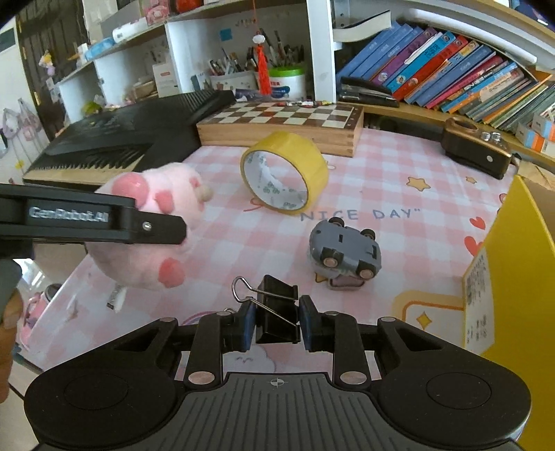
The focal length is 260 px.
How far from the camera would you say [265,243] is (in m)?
0.264

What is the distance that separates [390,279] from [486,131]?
0.371 m

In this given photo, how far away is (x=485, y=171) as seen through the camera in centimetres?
32.7

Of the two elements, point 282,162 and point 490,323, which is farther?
point 282,162

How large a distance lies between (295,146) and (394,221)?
0.445 feet

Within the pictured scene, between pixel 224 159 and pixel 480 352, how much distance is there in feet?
1.388

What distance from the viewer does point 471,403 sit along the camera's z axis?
3.8cm

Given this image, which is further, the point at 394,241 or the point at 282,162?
the point at 282,162

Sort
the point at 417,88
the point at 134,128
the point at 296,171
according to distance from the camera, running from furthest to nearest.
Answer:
the point at 134,128
the point at 417,88
the point at 296,171

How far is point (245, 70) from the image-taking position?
2.035 ft

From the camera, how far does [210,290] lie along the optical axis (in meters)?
0.229

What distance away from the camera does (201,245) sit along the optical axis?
0.889 ft

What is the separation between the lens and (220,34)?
65.3 cm

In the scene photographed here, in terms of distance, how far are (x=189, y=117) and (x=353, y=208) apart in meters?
0.391

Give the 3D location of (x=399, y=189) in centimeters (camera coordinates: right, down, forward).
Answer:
(15.7, -6.5, 30.9)

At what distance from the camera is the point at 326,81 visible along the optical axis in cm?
43.0

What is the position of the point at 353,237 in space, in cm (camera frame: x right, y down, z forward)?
(5.9, -0.2, 19.8)

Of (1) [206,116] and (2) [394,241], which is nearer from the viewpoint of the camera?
(2) [394,241]

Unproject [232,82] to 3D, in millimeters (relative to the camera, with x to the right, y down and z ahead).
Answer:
(-132, -445, 628)

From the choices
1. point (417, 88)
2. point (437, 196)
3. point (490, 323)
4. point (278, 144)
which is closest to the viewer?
point (490, 323)

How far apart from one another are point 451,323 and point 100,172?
625 mm

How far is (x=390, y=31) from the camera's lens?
366 mm

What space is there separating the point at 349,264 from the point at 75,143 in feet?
2.964
